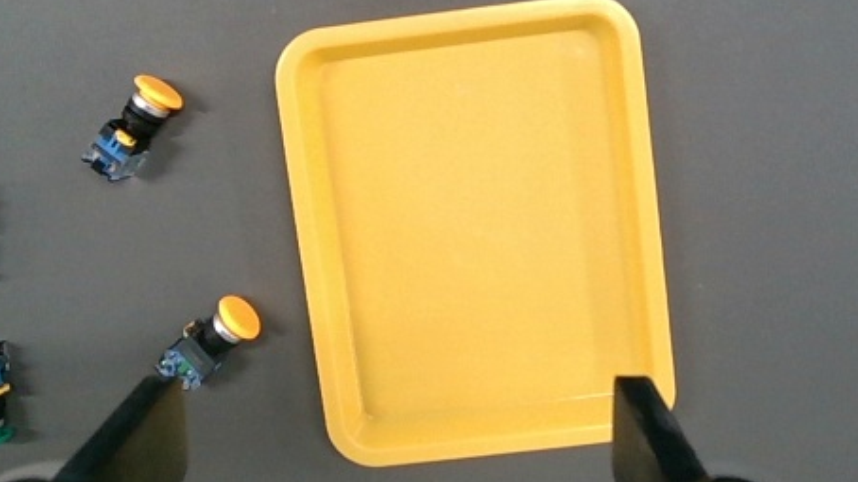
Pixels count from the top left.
Find the true width of the yellow tray at [473, 225]. No need to be exact. Tell me briefly.
=> The real width of the yellow tray at [473, 225] is roughly 27 centimeters.
The yellow tray at [473, 225] is how far from the camera? No need to be exact. Tell me briefly.
=> The yellow tray at [473, 225] lies at roughly 57 centimeters from the camera.
